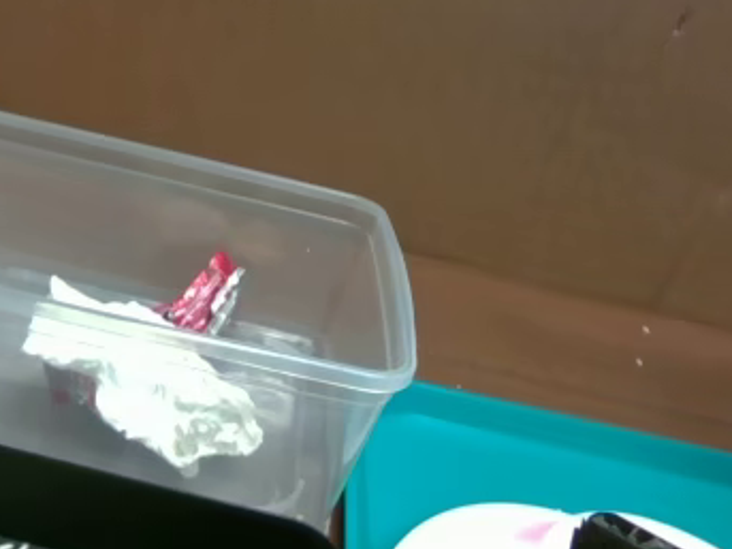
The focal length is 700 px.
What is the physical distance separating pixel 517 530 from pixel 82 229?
11.44 inches

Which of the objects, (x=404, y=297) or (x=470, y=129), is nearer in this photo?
(x=404, y=297)

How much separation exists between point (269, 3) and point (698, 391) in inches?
17.37

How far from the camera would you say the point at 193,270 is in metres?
0.418

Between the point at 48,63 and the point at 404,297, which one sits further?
the point at 48,63

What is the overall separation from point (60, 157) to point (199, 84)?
223 millimetres

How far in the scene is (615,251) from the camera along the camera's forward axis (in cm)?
64.7

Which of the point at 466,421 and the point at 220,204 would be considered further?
the point at 466,421

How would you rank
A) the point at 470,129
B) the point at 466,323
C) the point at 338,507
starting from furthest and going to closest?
the point at 470,129 > the point at 466,323 > the point at 338,507

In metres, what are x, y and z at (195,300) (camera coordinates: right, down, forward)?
(-0.096, 0.014, 0.378)

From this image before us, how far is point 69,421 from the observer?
26.9cm

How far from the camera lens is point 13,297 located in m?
0.232

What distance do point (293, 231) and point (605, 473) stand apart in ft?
0.752

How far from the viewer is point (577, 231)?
0.638 m

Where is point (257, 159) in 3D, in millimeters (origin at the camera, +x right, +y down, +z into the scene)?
(-97, -101, 608)

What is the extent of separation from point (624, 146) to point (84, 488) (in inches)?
19.89

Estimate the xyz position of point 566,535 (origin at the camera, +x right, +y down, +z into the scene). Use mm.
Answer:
(85, 113, 316)

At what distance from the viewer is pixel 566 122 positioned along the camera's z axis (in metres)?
0.593

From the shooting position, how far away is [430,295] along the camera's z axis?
0.574 m

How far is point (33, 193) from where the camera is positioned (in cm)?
38.8

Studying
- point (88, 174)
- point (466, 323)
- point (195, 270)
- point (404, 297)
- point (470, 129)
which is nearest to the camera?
point (404, 297)

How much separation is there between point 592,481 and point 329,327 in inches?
6.75

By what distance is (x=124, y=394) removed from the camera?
0.271 meters
